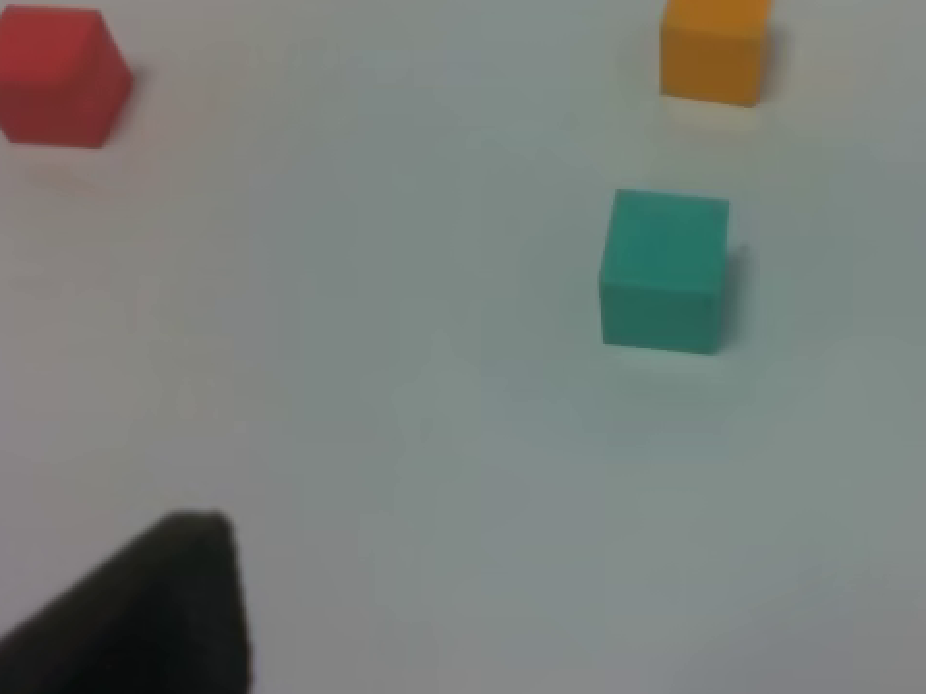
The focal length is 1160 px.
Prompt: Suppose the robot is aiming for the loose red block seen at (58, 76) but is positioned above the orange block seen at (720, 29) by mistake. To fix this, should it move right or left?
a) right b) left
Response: b)

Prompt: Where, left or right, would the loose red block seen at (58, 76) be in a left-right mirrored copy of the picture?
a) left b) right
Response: b)

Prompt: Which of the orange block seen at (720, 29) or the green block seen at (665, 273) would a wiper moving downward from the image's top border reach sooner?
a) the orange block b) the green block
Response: a)

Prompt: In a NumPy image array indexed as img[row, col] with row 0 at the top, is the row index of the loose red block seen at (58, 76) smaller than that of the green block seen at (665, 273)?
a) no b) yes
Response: b)

